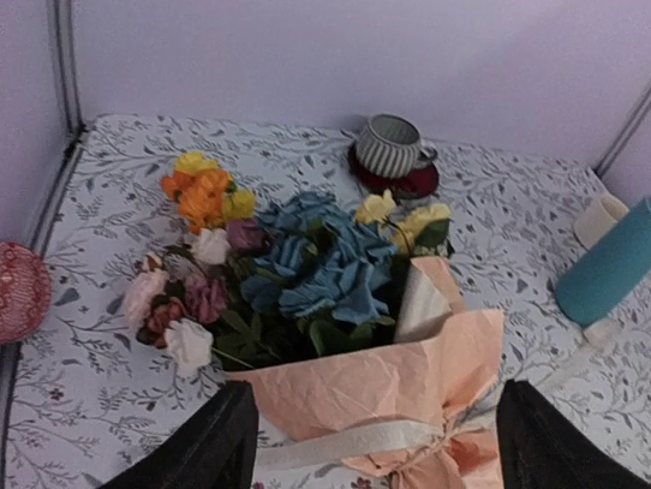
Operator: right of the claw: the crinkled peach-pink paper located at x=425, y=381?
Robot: yes
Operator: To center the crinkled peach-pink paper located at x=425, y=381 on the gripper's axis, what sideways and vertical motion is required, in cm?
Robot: right: 4.0cm, then down: 18.4cm
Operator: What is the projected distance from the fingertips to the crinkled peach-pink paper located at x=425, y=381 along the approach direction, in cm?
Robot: 15.2cm
